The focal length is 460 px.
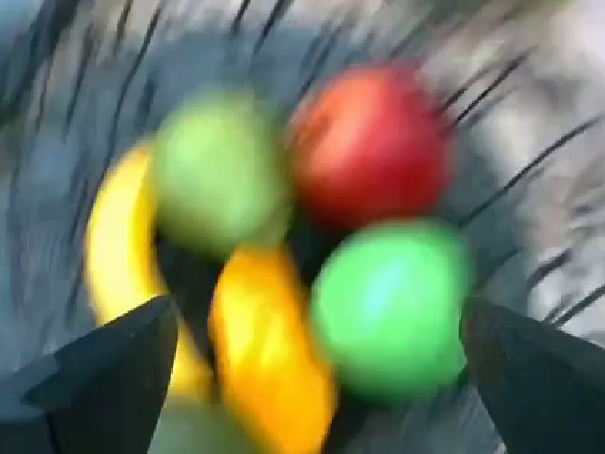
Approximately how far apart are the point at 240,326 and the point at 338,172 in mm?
87

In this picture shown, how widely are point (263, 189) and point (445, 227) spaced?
5.30 inches

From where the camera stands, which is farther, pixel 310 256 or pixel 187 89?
pixel 187 89

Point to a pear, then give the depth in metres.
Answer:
(219, 167), 0.206 metres

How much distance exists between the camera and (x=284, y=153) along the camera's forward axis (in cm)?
21.5

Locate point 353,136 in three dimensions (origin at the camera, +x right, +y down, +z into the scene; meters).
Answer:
(0.022, -0.040, 0.207)

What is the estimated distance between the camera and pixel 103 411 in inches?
2.69

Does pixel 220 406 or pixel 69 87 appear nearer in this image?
pixel 220 406

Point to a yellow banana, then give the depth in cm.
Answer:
[110, 253], 23.2 cm

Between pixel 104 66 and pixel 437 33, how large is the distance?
0.723 feet

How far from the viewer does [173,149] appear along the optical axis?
216 mm

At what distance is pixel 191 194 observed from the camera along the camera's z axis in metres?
0.212

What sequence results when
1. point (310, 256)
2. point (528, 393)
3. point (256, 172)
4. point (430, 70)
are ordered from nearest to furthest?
point (528, 393), point (256, 172), point (310, 256), point (430, 70)

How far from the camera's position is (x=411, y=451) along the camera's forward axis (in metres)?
0.251

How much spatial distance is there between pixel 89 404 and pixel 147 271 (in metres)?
0.173

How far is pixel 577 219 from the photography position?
28.4 cm

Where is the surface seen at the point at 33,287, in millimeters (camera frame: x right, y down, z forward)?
(-160, 36, 265)

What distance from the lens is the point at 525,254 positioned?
0.280m

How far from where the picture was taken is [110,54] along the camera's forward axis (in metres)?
0.307
